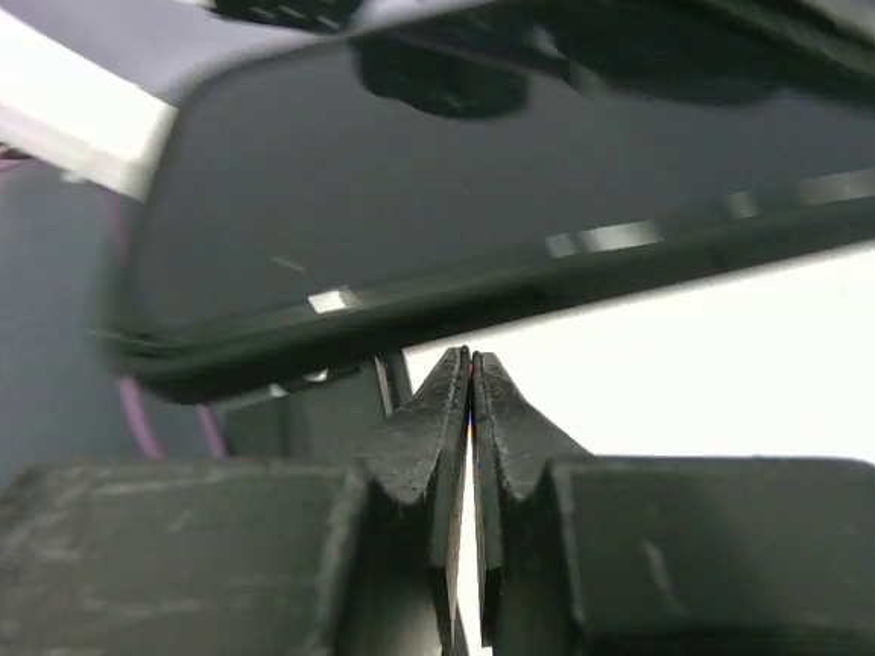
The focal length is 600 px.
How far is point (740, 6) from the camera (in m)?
0.096
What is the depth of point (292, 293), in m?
0.088
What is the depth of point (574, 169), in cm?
9.1
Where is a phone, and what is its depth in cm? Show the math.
Position in the image: (556, 148)
Endpoints: (131, 252), (859, 76)
Span in pixels = √((859 - 131)² + (252 - 76)²) = 749 px
Actual span ≈ 11.9 cm
Distance = focal length · actual span / span in pixels = 600 · 11.9 / 749 = 9.5 cm
